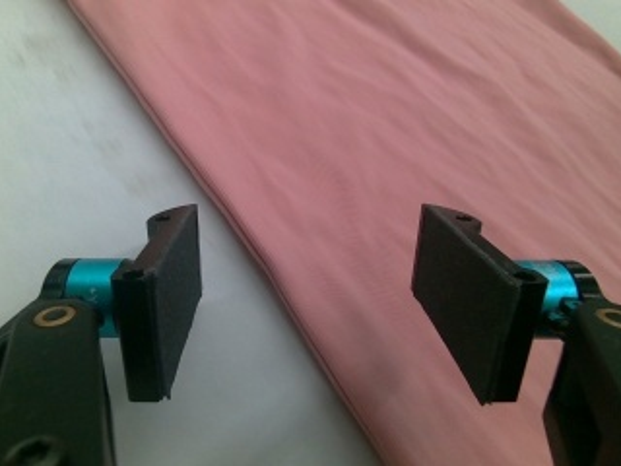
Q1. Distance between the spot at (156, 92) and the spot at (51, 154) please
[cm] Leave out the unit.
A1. 4.3

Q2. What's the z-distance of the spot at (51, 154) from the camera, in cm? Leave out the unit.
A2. 11.5

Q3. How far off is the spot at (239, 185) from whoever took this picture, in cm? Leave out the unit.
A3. 13.4

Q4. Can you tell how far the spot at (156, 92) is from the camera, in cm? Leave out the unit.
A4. 14.2

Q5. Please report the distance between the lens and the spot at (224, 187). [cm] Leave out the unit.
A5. 13.1

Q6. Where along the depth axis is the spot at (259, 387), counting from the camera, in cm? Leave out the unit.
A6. 10.3

